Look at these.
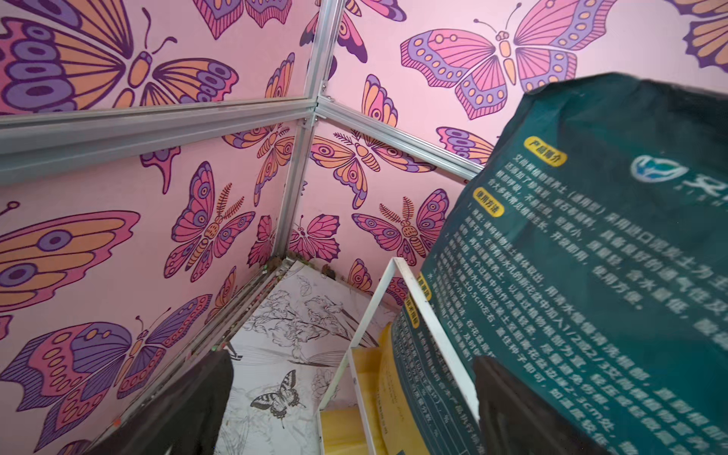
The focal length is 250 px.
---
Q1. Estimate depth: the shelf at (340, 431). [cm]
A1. around 40.3 centimeters

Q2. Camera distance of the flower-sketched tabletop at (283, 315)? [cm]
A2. around 57.3 centimeters

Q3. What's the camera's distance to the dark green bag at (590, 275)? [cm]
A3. around 13.0 centimeters

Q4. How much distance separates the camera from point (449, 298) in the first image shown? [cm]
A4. around 19.6 centimeters

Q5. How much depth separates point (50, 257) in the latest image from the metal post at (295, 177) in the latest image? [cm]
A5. around 39.5 centimeters

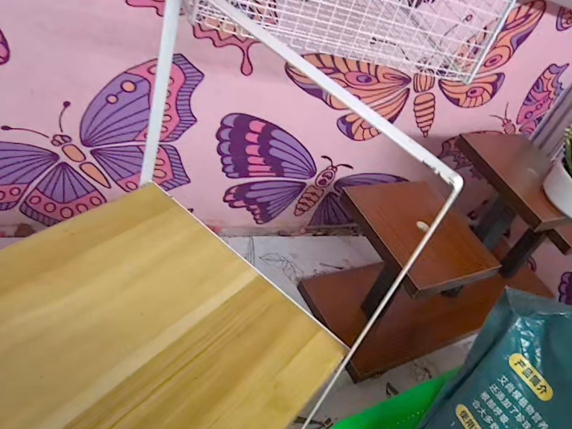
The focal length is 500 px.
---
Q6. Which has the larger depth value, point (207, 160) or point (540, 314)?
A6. point (207, 160)

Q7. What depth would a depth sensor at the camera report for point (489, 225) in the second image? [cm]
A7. around 65.7 centimeters

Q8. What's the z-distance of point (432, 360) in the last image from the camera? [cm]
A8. around 65.4 centimeters

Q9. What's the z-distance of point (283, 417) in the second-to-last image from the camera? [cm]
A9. around 42.5 centimeters

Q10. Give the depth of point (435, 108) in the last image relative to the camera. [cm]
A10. around 72.6 centimeters

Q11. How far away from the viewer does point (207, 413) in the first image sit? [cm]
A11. around 8.1 centimeters

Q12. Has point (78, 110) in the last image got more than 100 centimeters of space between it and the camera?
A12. no

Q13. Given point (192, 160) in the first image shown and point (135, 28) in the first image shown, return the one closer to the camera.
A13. point (135, 28) in the first image shown

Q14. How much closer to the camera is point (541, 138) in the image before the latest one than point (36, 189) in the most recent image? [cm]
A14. 43.0 centimeters

